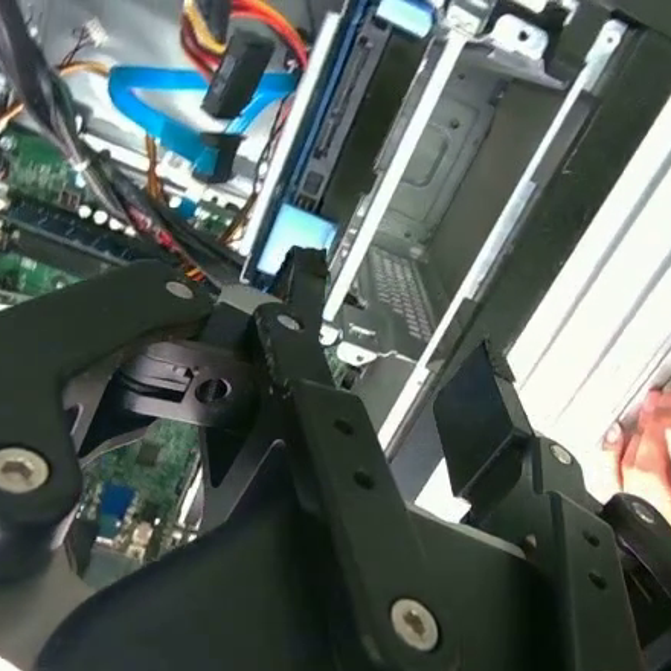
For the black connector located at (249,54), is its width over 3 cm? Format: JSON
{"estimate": false}
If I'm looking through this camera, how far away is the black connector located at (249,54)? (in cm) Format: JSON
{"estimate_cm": 16.3}
